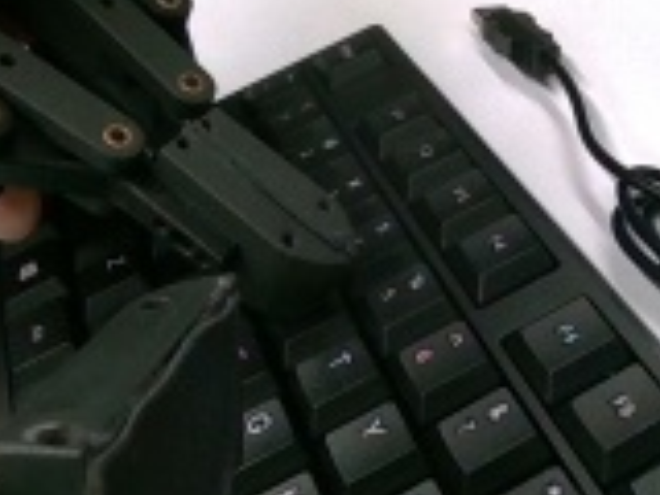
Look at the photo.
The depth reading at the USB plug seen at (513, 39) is 257 mm.
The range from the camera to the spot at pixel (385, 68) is 249 mm.
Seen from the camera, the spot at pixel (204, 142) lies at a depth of 187 mm.
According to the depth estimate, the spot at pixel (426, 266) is 189 mm from the camera.
